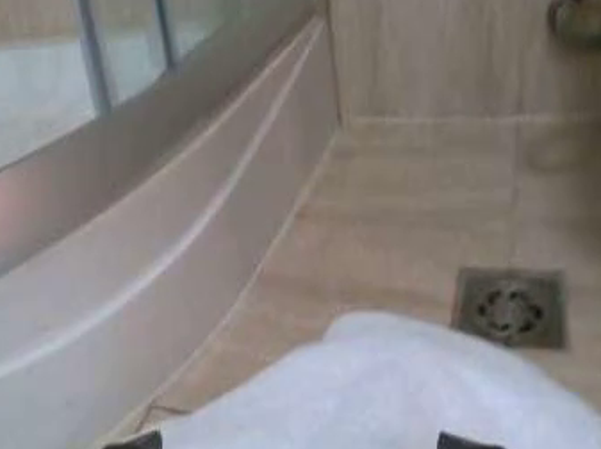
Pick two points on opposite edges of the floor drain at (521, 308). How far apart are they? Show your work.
True size: about 10.5 cm
Edge pixels: (454, 306), (564, 310)
Apparent size = sqrt((564 - 454)^2 + (310 - 306)^2) = 110 px
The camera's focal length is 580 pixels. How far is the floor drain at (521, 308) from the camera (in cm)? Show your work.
Depth = focal length * true size / apparent size = 580 * 10.5 / 110 = 55.4 cm
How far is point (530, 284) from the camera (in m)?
0.61
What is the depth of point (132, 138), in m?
0.53
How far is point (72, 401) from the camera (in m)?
0.50
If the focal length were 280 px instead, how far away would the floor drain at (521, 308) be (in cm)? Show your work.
Depth = focal length * true size / apparent size = 280 * 10.5 / 110 = 26.7 cm
